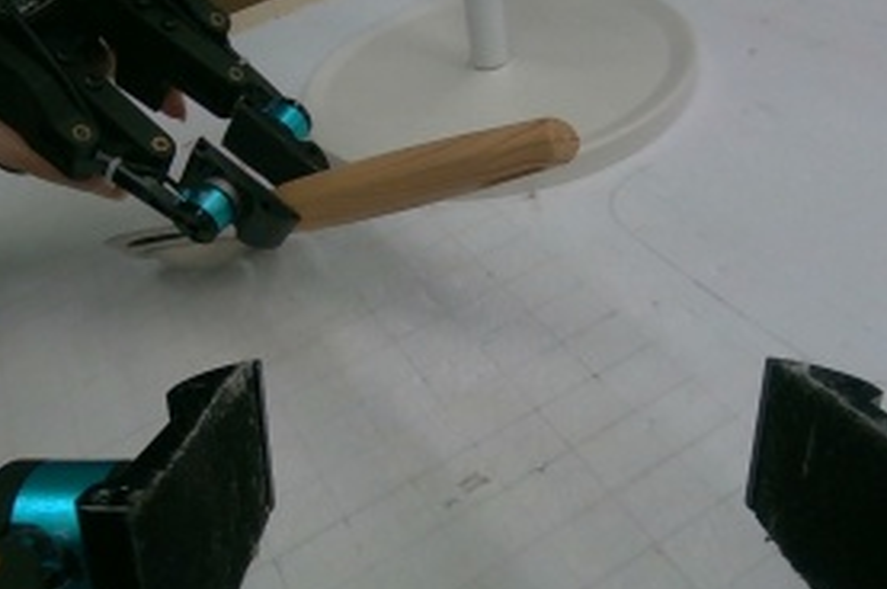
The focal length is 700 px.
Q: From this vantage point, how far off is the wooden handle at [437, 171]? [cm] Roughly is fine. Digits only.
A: 21
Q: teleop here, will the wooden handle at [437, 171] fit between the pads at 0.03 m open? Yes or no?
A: yes
